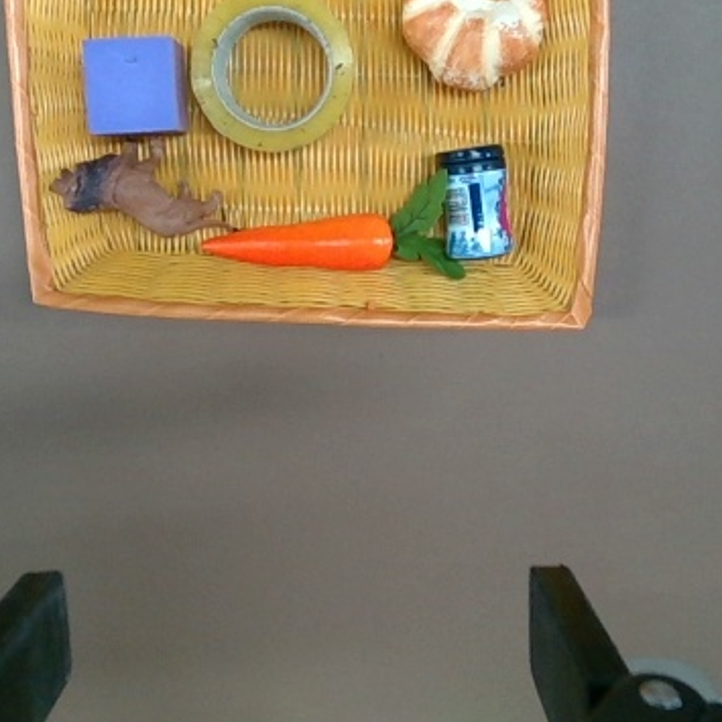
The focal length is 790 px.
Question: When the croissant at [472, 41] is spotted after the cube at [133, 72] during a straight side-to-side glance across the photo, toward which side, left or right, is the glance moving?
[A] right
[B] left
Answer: A

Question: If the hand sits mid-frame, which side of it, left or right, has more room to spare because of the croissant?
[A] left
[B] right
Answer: A

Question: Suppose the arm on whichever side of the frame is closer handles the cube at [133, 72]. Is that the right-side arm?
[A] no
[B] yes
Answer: A

